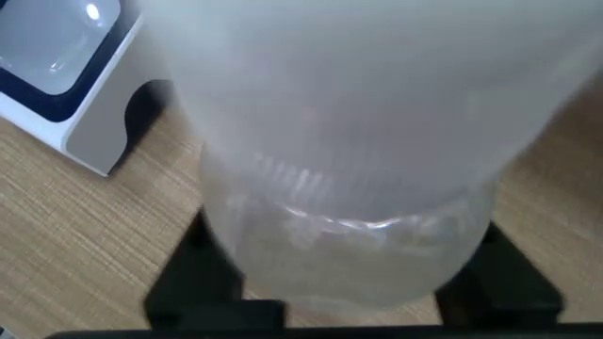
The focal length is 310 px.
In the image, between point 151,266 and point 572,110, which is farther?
point 572,110

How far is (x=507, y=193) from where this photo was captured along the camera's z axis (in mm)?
221

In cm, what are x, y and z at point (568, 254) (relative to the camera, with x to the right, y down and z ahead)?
(18.4, 6.0, 21.2)

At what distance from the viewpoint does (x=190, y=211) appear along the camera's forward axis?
0.209m

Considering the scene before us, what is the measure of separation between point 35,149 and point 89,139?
0.078 meters

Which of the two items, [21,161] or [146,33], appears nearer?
[146,33]

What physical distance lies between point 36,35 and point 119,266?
14.4 centimetres

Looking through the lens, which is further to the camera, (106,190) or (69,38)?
(106,190)

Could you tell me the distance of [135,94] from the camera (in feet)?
0.619

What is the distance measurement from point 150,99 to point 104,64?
0.042m

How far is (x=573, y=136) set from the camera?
237 mm

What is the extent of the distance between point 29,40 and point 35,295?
0.153 m

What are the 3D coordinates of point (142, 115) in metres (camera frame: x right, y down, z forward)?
(-0.109, -0.037, 0.210)

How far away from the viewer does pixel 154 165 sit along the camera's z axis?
217 mm

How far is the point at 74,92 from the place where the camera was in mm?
165

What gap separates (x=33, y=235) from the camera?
0.659 ft

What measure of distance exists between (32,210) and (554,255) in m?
0.357

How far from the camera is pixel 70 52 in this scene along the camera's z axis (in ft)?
0.557

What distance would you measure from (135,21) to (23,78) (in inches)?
2.70

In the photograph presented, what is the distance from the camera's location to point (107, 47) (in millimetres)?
168

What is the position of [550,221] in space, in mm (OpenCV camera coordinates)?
(176, 38, 218)
